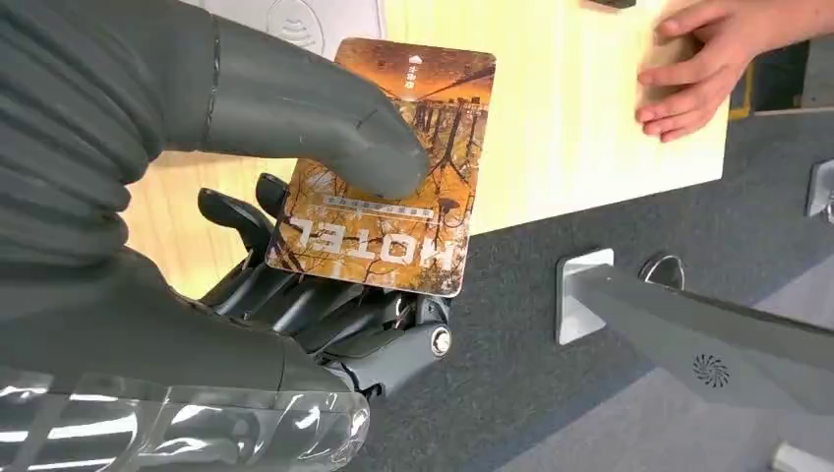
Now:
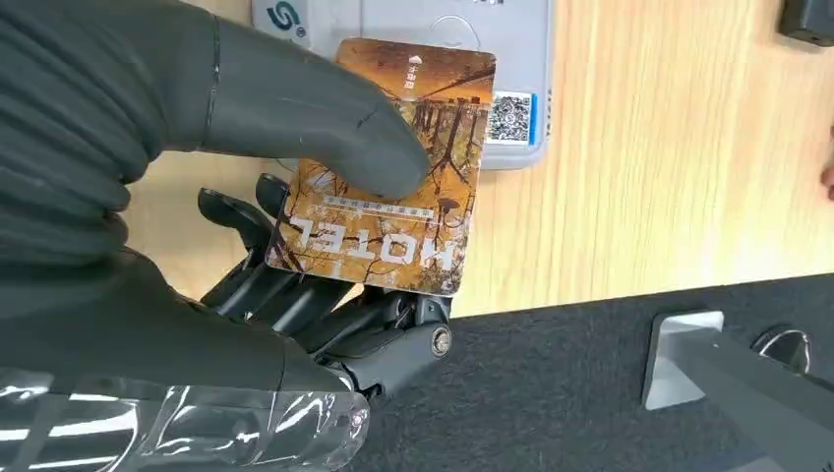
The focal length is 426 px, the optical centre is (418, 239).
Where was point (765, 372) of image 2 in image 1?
[650, 294]
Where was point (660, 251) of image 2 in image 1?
[517, 191]
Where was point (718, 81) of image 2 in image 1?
[545, 41]
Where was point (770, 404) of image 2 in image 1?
[653, 319]
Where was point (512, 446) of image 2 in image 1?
[447, 400]
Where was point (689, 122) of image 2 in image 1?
[526, 78]
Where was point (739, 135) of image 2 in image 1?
[568, 86]
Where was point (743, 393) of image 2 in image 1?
[632, 315]
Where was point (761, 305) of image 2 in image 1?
[643, 238]
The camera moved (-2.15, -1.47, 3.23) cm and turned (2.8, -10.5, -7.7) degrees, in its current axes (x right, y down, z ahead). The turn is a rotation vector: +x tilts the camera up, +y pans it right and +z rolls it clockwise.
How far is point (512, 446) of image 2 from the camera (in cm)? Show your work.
Same point in image 1: (447, 400)
Lens distortion: small
With the camera's turn undone = (447, 400) rotated by (-2.8, 10.5, 7.7) degrees = (504, 437)
Shift in y = 437 - 446 = -9 px, too small to triangulate
Depth by eye ≈ 128.1 cm
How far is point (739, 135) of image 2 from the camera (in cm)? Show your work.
Same point in image 1: (568, 86)
Lens distortion: small
With the camera's turn undone = (568, 86) rotated by (-2.8, 10.5, 7.7) degrees = (679, 125)
Shift in x = 679 - 739 = -60 px
Pixels from centre = 679 - 418 = 261 px
Depth = (focal length × move right - pixels from centre × move ahead) / shift = (426 × (-2.15) - 261 × 3.23) / (-60) = (-915.9 - 843.03) / (-60) = -1758.93 / (-60) = 29.3 cm
